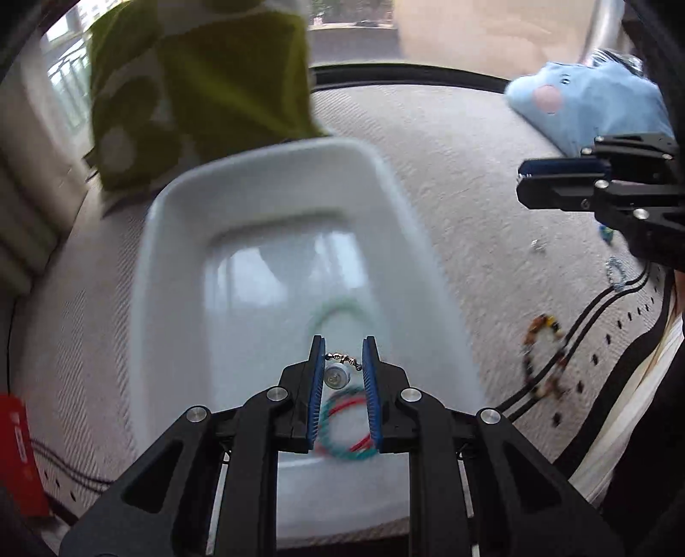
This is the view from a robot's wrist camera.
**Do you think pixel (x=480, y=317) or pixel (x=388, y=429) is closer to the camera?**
It's pixel (x=388, y=429).

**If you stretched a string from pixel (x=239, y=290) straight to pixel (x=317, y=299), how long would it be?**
approx 7.2 centimetres

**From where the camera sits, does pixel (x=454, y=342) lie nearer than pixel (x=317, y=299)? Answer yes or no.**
yes

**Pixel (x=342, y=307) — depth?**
About 22.0 centimetres.

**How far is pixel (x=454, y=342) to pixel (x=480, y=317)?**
Around 10.0 centimetres.

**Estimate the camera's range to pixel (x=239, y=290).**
22.7 centimetres from the camera.

